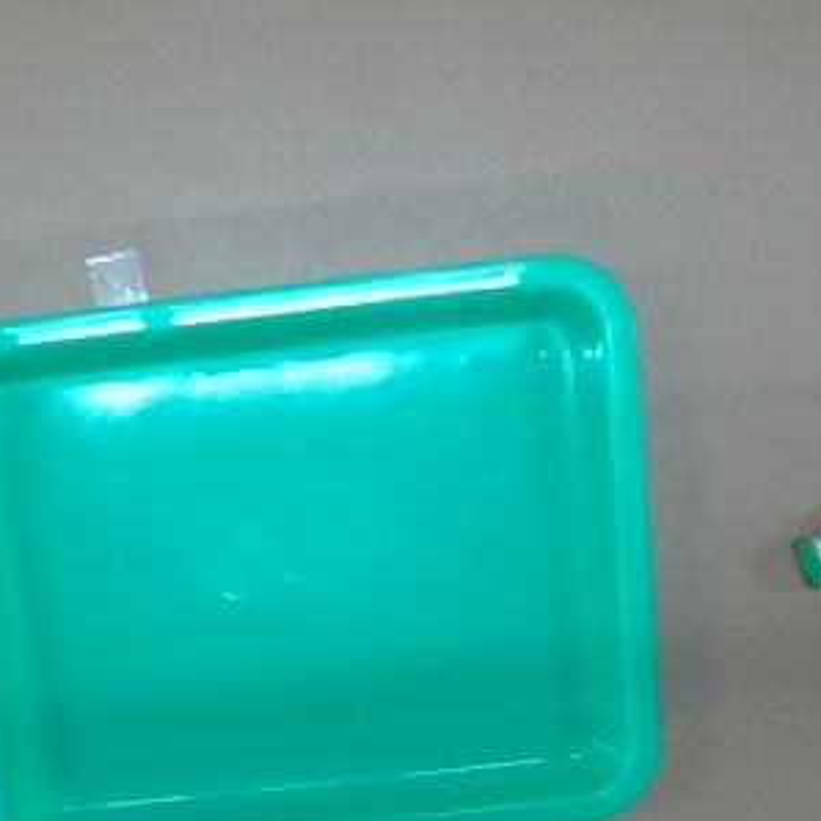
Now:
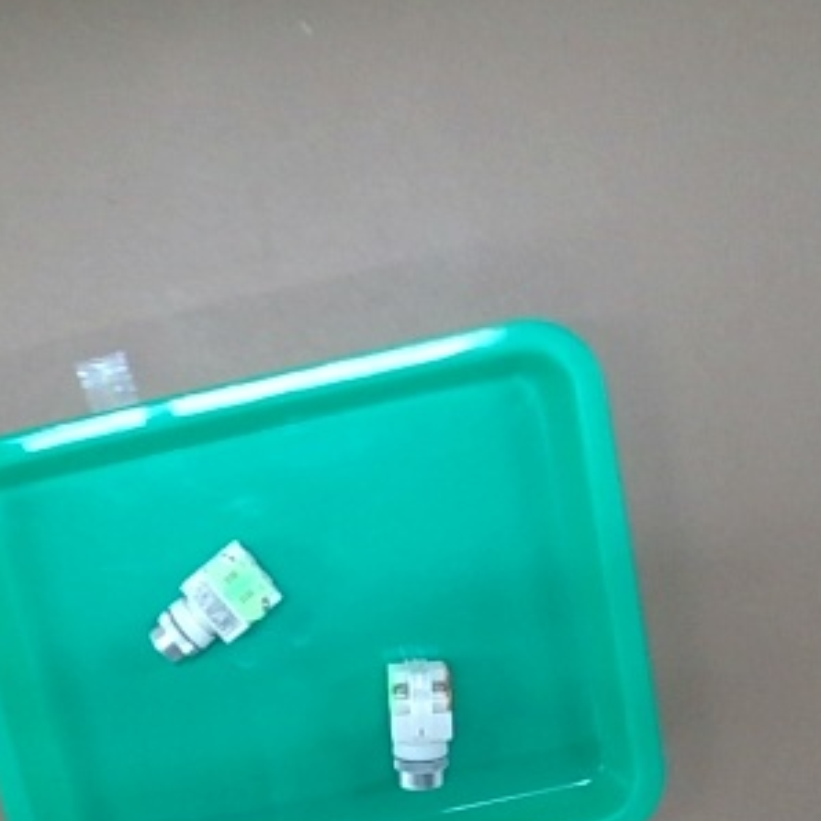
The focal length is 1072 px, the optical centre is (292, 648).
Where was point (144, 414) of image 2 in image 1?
[151, 317]
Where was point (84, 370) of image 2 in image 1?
[92, 264]
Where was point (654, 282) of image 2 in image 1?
[697, 234]
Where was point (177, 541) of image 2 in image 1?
[174, 456]
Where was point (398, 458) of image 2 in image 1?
[413, 393]
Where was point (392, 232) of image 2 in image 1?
[430, 154]
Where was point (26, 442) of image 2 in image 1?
[23, 333]
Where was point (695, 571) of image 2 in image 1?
[711, 544]
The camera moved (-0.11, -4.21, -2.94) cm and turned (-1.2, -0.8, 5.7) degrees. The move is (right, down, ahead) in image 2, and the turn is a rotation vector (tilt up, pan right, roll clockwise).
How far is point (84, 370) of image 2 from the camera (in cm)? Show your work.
Same point in image 1: (92, 264)
Lens distortion: small
Corrected for the turn = (92, 264) rotated by (1.2, 0.8, -5.7) degrees = (68, 261)
Disparity in y = 261 - 370 = -109 px
Pixels from centre = 261 - 648 = -387 px
Depth = (focal length * move down - pixels from centre * move ahead) / disparity = (1072 * (-4.21) - (-387) * (-2.94)) / (-109) = (-4513.12 - 1137.78) / (-109) = -5650.9 / (-109) = 51.8 cm
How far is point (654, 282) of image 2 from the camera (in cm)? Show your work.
Same point in image 1: (697, 234)
Lens distortion: small
Corrected for the turn = (697, 234) rotated by (1.2, 0.8, -5.7) degrees = (673, 166)
Disparity in y = 166 - 282 = -116 px
Pixels from centre = 166 - 648 = -482 px
Depth = (focal length * move down - pixels from centre * move ahead) / disparity = (1072 * (-4.21) - (-482) * (-2.94)) / (-116) = (-4513.12 - 1417.08) / (-116) = -5930.2 / (-116) = 51.1 cm
